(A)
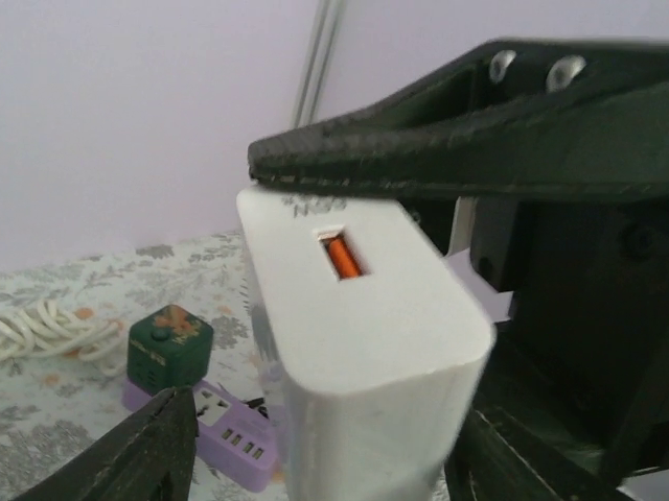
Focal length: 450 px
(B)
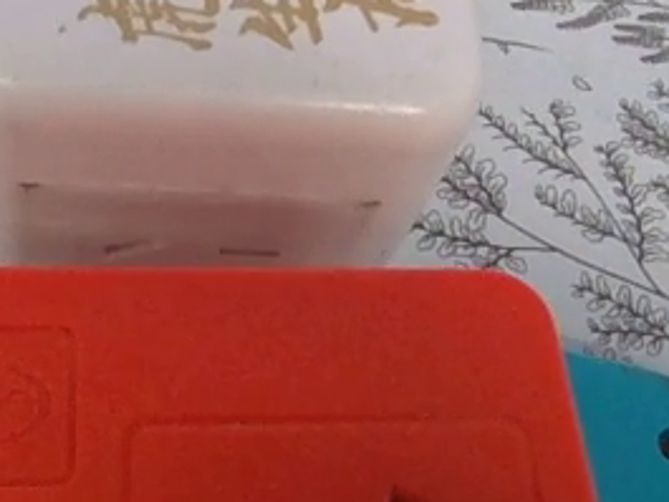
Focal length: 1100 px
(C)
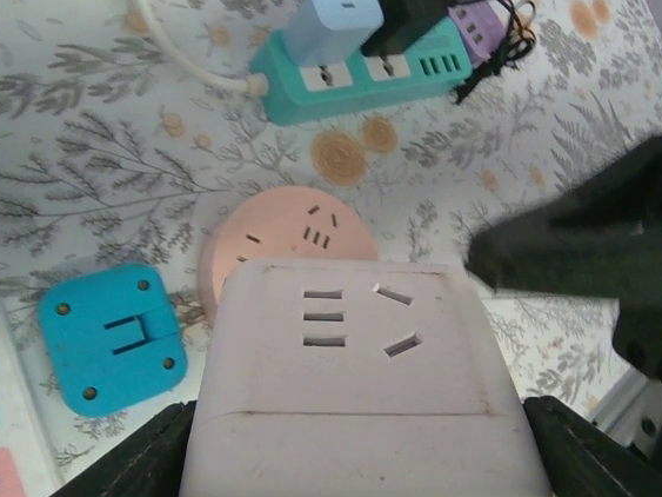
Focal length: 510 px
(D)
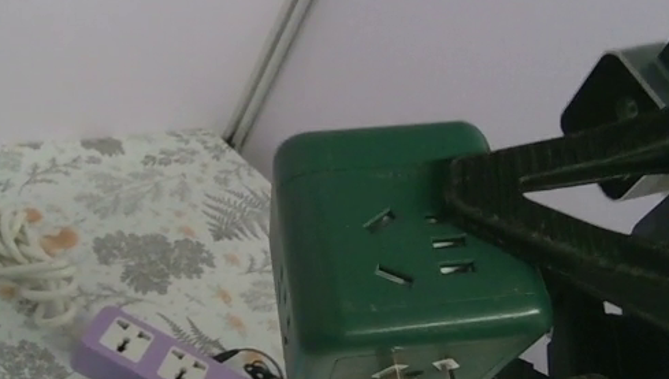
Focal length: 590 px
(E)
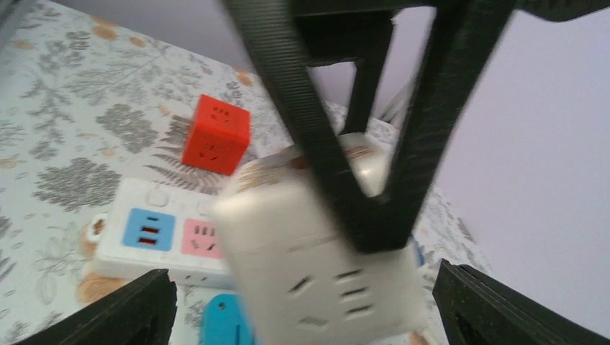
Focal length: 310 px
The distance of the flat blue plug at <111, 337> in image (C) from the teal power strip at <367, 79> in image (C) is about 21.1cm.
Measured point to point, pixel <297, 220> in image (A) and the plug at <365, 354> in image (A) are 3.0cm apart.
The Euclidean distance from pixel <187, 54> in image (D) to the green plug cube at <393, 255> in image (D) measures 64.8cm.
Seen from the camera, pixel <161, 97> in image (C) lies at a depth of 29.0cm.
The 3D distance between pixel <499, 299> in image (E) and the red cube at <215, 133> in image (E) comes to 28.8cm.
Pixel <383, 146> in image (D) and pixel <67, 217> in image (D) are 49.6cm apart.
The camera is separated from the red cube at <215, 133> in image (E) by 31.4cm.
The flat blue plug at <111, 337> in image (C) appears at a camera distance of 24.1cm.
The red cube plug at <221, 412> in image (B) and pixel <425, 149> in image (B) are 4.4cm apart.
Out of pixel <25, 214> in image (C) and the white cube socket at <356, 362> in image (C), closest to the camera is the white cube socket at <356, 362> in image (C).
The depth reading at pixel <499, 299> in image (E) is 7.1cm.
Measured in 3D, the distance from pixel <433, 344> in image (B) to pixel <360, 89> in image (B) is 3.3cm.
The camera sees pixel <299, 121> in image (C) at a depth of 32.5cm.
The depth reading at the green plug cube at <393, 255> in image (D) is 13.6cm.
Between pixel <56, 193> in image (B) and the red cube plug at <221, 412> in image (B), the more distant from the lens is pixel <56, 193> in image (B).
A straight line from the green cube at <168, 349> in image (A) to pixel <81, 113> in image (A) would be 31.4cm long.
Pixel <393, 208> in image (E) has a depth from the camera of 7.6cm.
